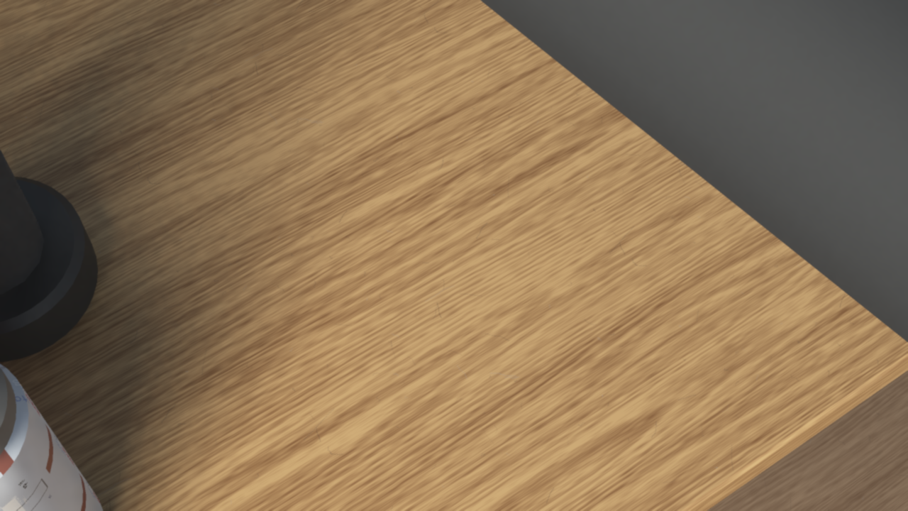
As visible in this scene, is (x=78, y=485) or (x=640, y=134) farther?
(x=640, y=134)

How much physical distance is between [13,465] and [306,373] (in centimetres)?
18.1

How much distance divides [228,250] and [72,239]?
0.08 m

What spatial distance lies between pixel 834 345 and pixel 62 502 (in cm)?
36.2

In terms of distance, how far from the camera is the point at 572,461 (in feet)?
1.98

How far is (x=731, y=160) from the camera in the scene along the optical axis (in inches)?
6.84

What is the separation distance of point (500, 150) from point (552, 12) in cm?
51.6

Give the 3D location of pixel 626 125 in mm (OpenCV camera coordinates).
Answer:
(92, -69, 697)

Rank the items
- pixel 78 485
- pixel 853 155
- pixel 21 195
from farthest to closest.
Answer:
pixel 21 195 > pixel 78 485 > pixel 853 155

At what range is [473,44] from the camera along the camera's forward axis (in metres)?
0.72

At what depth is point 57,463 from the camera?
0.51 metres

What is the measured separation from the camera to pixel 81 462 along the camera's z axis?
602mm

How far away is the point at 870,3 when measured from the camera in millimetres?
160

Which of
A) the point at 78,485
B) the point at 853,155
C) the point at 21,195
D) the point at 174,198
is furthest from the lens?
the point at 174,198

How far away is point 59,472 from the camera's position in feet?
1.67

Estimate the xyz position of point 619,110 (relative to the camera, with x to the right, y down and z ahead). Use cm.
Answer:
(2.3, -2.0, 18.4)

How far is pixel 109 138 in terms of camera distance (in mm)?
691

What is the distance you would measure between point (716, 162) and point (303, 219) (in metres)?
0.50

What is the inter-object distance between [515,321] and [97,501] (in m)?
0.21

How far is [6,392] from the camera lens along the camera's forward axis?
0.46 meters

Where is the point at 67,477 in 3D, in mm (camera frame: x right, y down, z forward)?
(-154, 89, 522)

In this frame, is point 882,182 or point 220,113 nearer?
point 882,182

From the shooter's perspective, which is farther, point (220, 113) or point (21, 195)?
point (220, 113)
